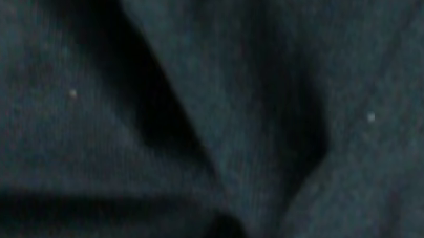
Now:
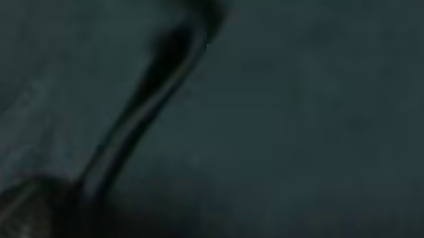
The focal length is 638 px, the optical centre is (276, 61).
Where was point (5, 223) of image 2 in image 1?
on the gripper
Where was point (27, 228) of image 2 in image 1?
on the gripper
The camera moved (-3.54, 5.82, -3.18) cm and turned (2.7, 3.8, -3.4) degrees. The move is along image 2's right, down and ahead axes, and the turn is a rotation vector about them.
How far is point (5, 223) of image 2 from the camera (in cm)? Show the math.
Match in image 1: it moves with the camera, so can't triangulate
Estimated depth ≈ 10.7 cm
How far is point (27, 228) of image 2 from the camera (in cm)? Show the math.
Match in image 1: it moves with the camera, so can't triangulate
Estimated depth ≈ 11.6 cm
